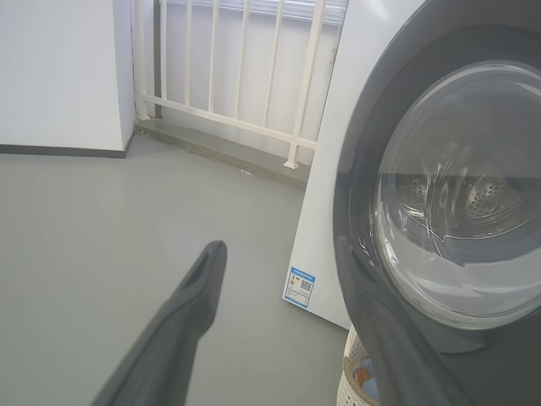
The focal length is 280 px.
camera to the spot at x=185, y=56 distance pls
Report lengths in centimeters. ~142.5 cm
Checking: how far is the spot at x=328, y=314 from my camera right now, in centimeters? ~67.8 cm
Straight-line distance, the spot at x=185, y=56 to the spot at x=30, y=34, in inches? ~24.5 in
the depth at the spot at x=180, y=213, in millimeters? ~1058 mm
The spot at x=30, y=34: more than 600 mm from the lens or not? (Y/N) Y
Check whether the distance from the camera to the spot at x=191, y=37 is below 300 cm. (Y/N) Y
